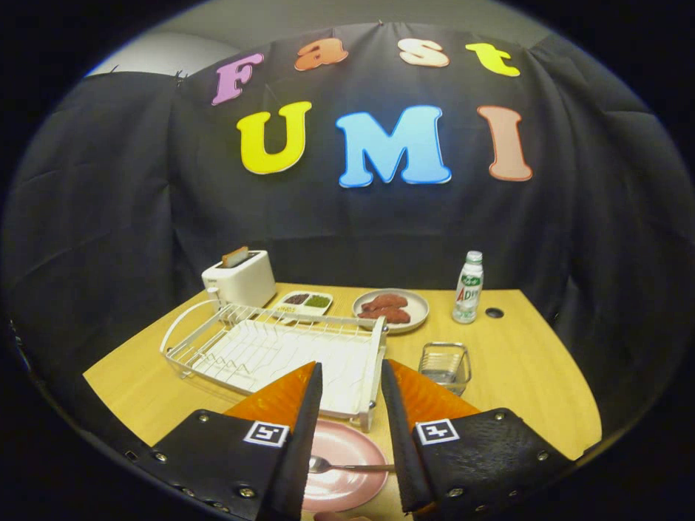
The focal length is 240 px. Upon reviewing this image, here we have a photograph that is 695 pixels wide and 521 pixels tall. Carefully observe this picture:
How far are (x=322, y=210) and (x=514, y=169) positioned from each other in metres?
0.661

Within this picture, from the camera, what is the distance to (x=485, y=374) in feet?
1.147

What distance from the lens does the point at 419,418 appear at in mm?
73

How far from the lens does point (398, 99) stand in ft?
2.009

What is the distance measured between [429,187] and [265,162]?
23.01 inches

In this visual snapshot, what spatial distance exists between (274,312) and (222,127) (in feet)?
2.893

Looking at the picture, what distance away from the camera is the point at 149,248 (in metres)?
0.829

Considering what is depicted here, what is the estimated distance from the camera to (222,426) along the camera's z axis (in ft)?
0.188

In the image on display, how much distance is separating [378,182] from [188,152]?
87.4 centimetres

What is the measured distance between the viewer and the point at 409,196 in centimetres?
70.6

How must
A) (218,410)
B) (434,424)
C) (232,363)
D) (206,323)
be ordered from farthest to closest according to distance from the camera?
(206,323) → (232,363) → (218,410) → (434,424)

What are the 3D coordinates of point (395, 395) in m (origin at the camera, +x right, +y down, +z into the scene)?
(0.022, 0.071, 0.094)

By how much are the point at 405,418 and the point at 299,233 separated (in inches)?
32.06

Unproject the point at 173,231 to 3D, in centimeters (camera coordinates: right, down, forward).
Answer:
(-85.1, -17.0, 95.6)

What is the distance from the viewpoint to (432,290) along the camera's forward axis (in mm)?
746

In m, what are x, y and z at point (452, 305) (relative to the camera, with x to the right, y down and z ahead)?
(0.301, 0.146, 0.637)

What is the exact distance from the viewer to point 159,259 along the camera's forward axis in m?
0.880

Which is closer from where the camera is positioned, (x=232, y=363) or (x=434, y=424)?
(x=434, y=424)

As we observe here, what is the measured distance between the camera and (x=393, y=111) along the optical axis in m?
0.632

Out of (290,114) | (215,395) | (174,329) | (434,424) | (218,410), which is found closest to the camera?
(434,424)

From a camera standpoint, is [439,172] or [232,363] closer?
[232,363]

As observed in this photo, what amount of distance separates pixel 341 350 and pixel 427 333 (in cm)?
20.7

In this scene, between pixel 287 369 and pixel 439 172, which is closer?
pixel 287 369
